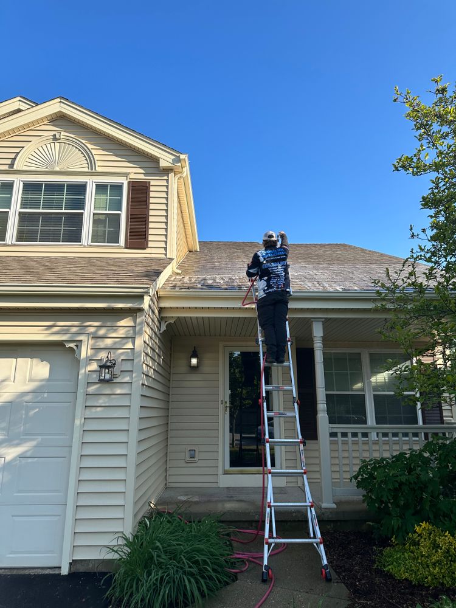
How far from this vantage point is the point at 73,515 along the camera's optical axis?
3695 millimetres

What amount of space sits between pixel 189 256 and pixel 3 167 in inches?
141

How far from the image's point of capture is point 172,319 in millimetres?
5164

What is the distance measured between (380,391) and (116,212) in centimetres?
538

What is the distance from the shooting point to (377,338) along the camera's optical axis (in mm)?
6504

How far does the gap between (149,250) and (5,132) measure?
10.1 feet

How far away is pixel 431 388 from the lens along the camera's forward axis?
3.40m

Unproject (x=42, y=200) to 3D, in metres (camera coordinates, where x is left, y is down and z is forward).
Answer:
(2.93, -1.63, 5.90)

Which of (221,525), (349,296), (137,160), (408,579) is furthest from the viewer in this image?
(137,160)

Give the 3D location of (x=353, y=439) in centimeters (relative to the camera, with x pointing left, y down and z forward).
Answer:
(-207, 224, 619)

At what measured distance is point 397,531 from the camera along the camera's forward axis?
3562 millimetres

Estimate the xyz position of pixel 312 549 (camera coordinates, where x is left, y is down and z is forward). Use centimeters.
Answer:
(-88, 256, 391)

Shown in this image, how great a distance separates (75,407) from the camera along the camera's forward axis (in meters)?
4.07

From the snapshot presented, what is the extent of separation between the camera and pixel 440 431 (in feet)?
16.4

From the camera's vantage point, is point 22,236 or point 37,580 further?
point 22,236

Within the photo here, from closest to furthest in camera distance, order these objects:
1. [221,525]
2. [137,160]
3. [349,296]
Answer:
[221,525] < [349,296] < [137,160]

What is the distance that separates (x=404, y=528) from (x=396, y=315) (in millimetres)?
2080

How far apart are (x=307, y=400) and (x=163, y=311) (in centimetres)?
295

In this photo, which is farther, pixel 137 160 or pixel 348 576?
pixel 137 160

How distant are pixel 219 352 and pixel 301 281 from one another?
1908 mm

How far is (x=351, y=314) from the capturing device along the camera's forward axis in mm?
5129

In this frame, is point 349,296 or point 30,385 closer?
point 30,385

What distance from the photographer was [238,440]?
6.11m
